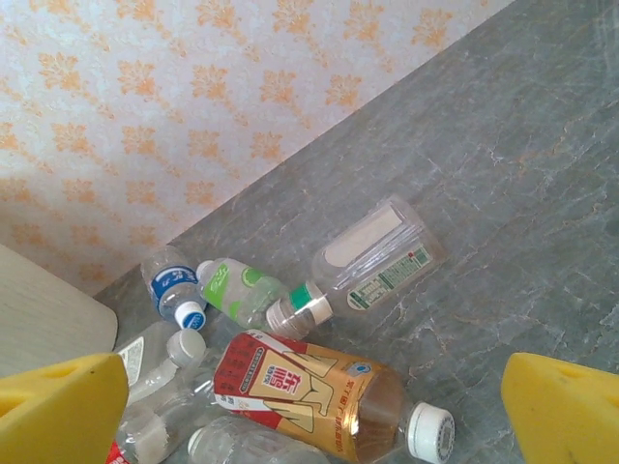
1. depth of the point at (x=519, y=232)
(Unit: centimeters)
30.1 cm
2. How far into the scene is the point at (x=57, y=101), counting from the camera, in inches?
20.0 in
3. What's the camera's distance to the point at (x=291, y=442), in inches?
9.5 in
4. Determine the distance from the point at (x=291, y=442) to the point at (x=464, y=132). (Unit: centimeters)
34.0 cm
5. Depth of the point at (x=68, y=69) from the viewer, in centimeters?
48.6 cm
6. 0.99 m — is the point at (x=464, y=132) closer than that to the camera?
yes
